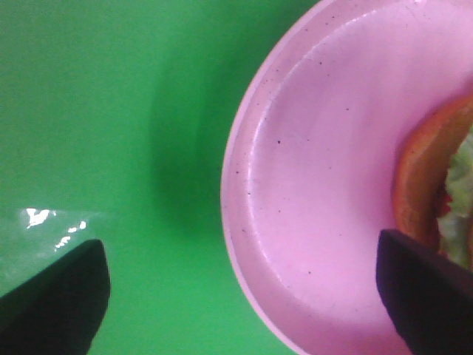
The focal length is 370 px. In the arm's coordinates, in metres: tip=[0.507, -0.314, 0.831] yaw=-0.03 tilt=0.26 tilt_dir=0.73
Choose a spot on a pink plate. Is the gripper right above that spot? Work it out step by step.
Pink plate: pixel (360, 69)
Going straight down, the gripper lands at: (206, 198)
Gap right in the image ≈ 0.073 m
Gap up in the image ≈ 0.065 m
Image right, in the arm's axes = (cos(yaw), sin(yaw)) = (cos(-0.03), sin(-0.03)) = (1.000, -0.030)
Image up, in the arm's axes = (-sin(yaw), cos(yaw)) = (0.030, 1.000)
Move = gap right × image right + gap up × image up = 0.073 × (1.000, -0.030) + 0.065 × (0.030, 1.000) = (0.075, 0.063) m
Target = tip + move = (0.507, -0.314) + (0.075, 0.063) = (0.582, -0.251) m
Length of the move = √(0.075² + 0.063²) = 0.098 m
Lined up (within 0.02 m)? 0.098 ≥ 0.02, so no
